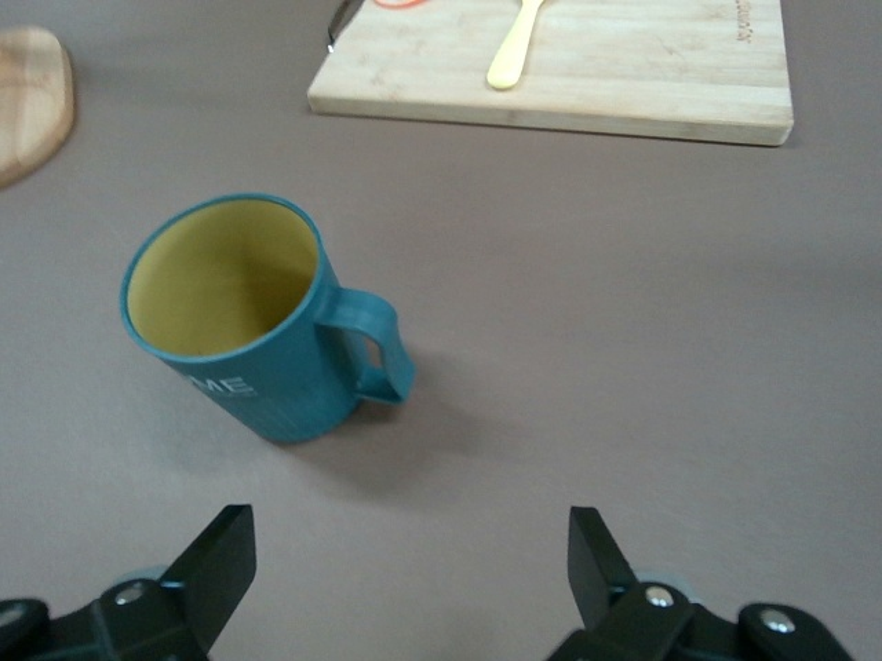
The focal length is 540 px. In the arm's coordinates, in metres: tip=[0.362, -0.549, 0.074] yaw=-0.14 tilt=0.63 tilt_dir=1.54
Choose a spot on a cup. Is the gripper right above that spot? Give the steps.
Cup: pixel (234, 296)
Going straight down, the gripper lands at: (439, 571)
Gap right in the picture ≈ -0.099 m
Gap up in the picture ≈ 0.126 m
Picture right, in the arm's axes = (cos(yaw), sin(yaw)) = (cos(-0.14), sin(-0.14)) = (0.990, -0.140)
Picture up, in the arm's axes = (-sin(yaw), cos(yaw)) = (0.140, 0.990)
Move = gap right × picture right + gap up × picture up = -0.099 × (0.990, -0.140) + 0.126 × (0.140, 0.990) = (-0.080, 0.139) m
Target = tip + move = (0.362, -0.549) + (-0.080, 0.139) = (0.282, -0.410) m
Distance to move = √((-0.080)² + 0.139²) = 0.160 m
Lined up (within 0.02 m)? 0.160 ≥ 0.02, so no
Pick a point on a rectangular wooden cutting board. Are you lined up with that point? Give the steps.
Rectangular wooden cutting board: pixel (686, 69)
Going straight down, the gripper lands at: (439, 571)
Gap right in the picture ≈ 0.176 m
Gap up in the picture ≈ 0.309 m
Picture right, in the arm's axes = (cos(yaw), sin(yaw)) = (cos(-0.14), sin(-0.14)) = (0.990, -0.140)
Picture up, in the arm's axes = (-sin(yaw), cos(yaw)) = (0.140, 0.990)
Move = gap right × picture right + gap up × picture up = 0.176 × (0.990, -0.140) + 0.309 × (0.140, 0.990) = (0.217, 0.281) m
Target = tip + move = (0.362, -0.549) + (0.217, 0.281) = (0.579, -0.268) m
Distance to move = √(0.217² + 0.281²) = 0.355 m
Lined up (within 0.02 m)? 0.355 ≥ 0.02, so no
